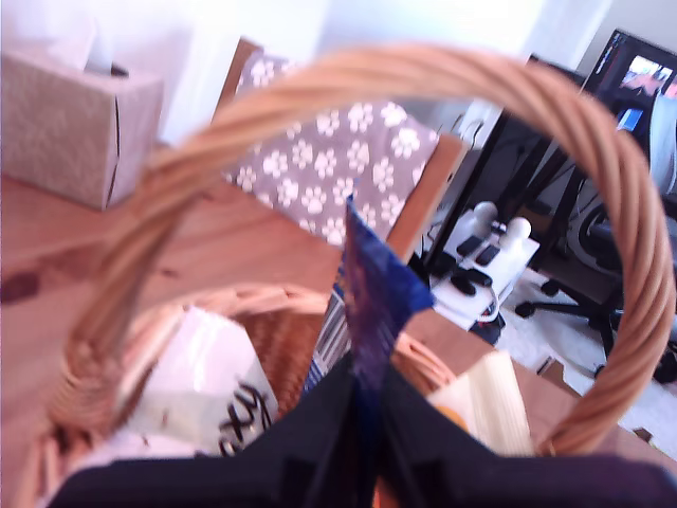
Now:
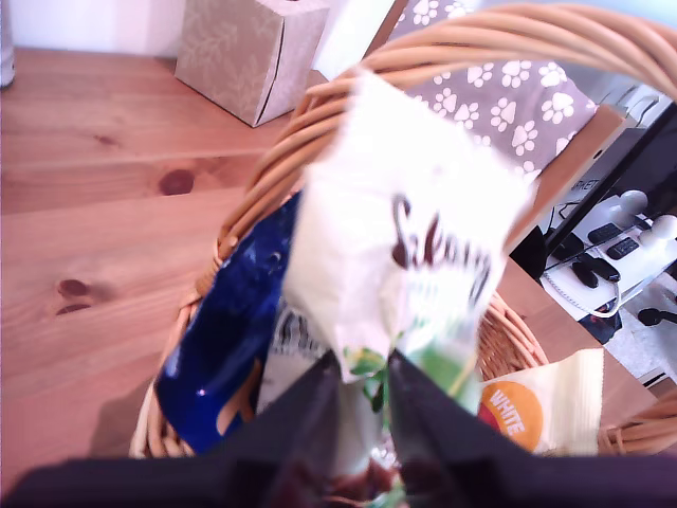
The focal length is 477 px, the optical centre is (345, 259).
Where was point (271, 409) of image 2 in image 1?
on the gripper
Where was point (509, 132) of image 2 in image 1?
[368, 172]
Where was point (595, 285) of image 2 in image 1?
[473, 292]
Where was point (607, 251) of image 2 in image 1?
[476, 260]
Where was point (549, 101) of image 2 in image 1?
[396, 138]
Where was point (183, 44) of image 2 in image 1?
[4, 139]
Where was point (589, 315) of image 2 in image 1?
[477, 322]
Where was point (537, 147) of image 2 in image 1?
[397, 181]
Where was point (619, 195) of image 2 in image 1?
[472, 209]
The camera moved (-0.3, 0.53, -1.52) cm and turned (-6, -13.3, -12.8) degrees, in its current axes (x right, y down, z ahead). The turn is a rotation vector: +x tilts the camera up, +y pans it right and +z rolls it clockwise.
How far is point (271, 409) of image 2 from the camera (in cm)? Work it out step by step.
Same point in image 1: it moves with the camera, so can't triangulate
Estimated depth ≈ 9.6 cm
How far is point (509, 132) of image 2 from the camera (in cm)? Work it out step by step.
Same point in image 1: (368, 172)
Lens distortion: small
Without the rotation = (368, 172) rotated by (6, 13.3, 12.8) degrees = (510, 135)
Shift in y = 135 - 132 = 3 px, too small to triangulate
Estimated depth ≈ 52.6 cm
